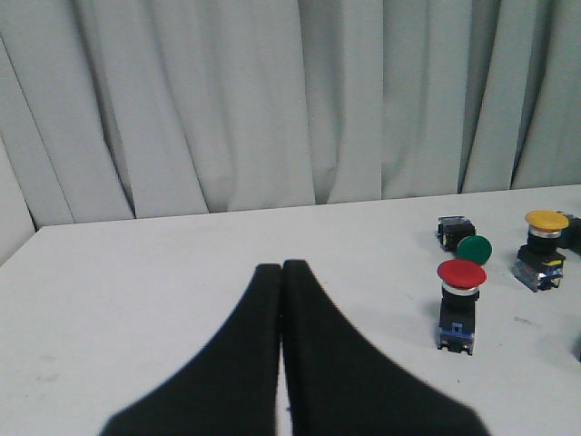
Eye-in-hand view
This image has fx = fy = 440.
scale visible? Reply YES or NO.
NO
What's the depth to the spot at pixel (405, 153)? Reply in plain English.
26.2 in or so.
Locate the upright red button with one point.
(458, 300)
